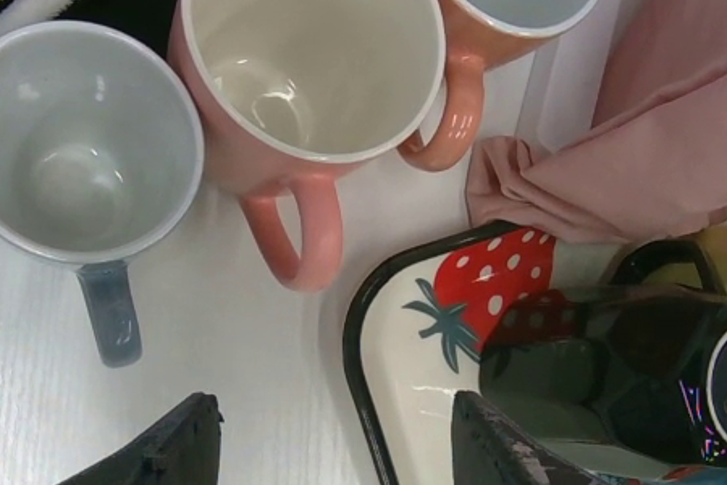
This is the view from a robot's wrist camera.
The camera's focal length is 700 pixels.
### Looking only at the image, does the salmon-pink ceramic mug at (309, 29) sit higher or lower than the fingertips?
Higher.

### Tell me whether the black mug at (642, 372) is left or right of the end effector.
Right.

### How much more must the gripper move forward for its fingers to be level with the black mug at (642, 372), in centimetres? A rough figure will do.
Approx. 6 centimetres.

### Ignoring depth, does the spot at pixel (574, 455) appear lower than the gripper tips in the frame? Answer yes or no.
Yes.

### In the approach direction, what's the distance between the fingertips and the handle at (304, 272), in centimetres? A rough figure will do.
Approx. 7 centimetres.

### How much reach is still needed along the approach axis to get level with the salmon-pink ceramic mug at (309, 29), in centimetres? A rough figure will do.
Approx. 17 centimetres.

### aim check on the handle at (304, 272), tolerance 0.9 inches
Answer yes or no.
No.

